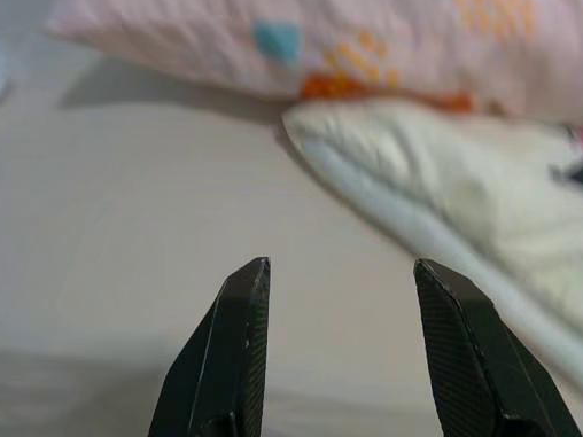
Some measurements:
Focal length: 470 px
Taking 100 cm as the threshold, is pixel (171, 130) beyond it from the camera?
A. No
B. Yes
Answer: A. No
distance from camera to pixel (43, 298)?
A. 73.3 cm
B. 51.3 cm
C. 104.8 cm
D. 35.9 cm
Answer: D. 35.9 cm
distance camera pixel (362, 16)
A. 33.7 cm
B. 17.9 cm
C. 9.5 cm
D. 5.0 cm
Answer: A. 33.7 cm
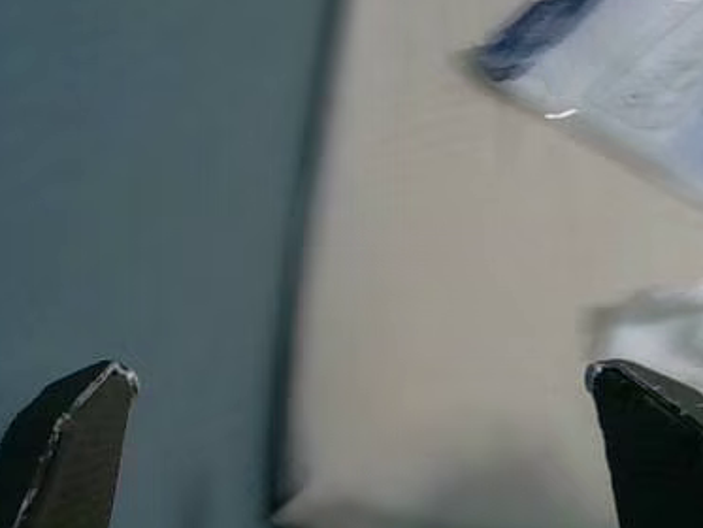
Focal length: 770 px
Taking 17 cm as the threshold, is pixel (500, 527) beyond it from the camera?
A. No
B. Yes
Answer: B. Yes
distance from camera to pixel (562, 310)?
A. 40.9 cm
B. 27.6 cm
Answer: A. 40.9 cm
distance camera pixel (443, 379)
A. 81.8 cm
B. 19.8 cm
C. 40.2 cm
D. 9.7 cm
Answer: C. 40.2 cm
